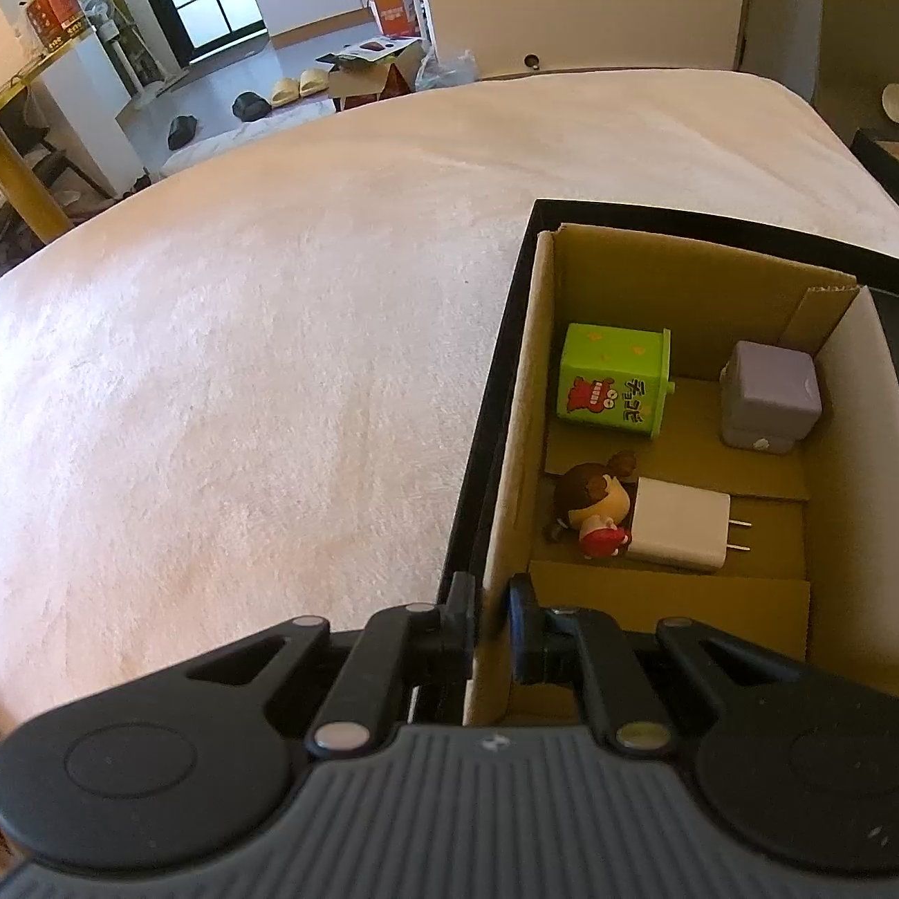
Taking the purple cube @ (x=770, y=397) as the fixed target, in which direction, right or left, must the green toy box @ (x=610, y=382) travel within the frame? Right
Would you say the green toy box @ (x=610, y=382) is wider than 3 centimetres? Yes
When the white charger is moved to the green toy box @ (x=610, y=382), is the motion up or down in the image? Up
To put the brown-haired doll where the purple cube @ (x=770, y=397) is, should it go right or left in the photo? Right
